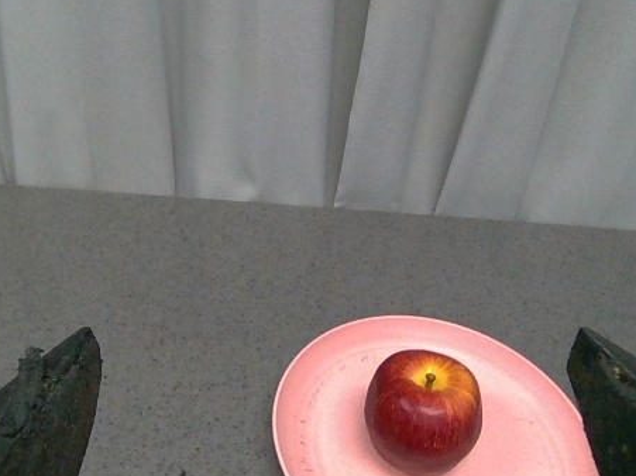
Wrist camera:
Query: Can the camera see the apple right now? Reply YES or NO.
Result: YES
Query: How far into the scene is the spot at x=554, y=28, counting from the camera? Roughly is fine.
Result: ~0.59 m
